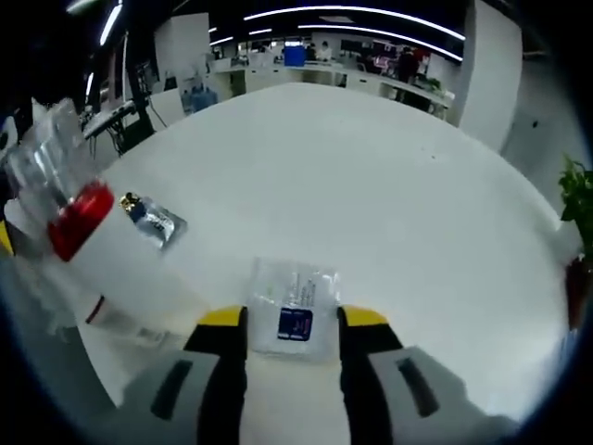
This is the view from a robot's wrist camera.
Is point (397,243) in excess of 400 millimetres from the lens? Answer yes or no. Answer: no
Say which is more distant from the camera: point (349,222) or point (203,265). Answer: point (349,222)
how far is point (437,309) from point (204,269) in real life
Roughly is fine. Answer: 220 millimetres
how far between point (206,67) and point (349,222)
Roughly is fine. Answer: 3976 millimetres
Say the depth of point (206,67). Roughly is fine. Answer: 2438 millimetres
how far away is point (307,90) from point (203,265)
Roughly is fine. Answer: 797 millimetres
